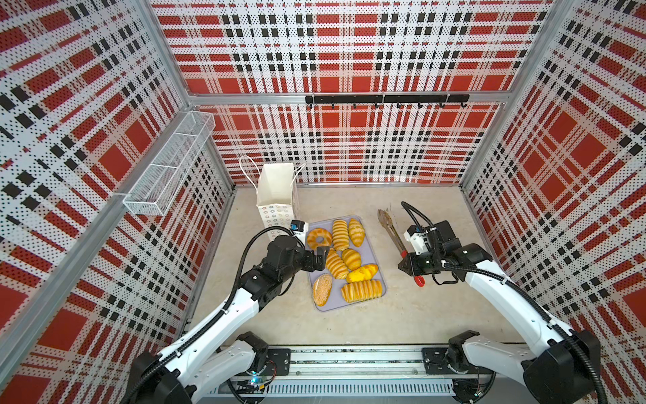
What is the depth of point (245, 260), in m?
0.620
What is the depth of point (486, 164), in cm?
110.1
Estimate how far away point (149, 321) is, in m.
0.735
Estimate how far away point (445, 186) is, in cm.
124.0
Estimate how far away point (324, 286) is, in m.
0.850
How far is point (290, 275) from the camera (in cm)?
64.5
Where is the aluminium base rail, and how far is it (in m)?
(421, 372), 0.738 m
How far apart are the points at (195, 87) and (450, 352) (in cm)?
119.0
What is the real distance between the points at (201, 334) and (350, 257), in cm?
56.8
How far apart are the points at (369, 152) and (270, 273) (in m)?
0.766
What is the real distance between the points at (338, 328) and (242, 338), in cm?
31.2
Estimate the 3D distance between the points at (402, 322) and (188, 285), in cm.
79.4
